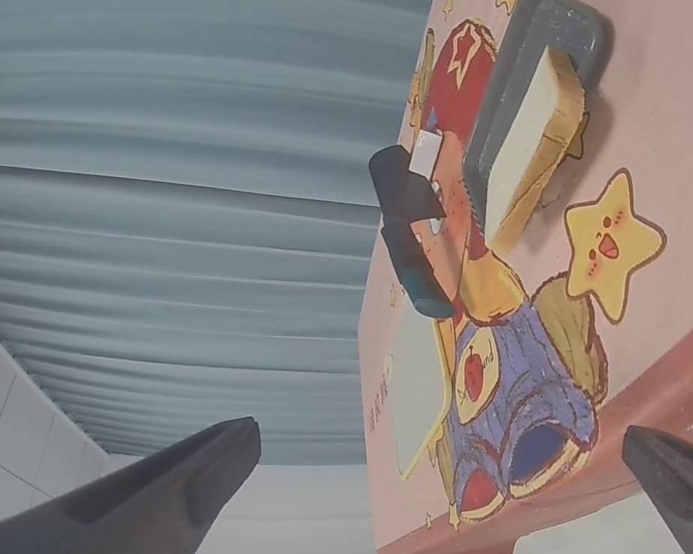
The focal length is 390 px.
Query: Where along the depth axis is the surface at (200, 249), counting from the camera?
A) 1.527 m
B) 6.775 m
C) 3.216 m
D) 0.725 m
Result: A) 1.527 m
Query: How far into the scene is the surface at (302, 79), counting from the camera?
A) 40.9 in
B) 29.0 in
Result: A) 40.9 in
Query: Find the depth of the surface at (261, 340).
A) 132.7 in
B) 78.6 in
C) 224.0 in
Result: B) 78.6 in
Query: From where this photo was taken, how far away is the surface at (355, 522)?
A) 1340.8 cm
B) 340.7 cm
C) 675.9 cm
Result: B) 340.7 cm
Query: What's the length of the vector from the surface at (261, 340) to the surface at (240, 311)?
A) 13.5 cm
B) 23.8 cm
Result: B) 23.8 cm
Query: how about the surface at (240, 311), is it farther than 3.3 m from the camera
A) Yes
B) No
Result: B) No
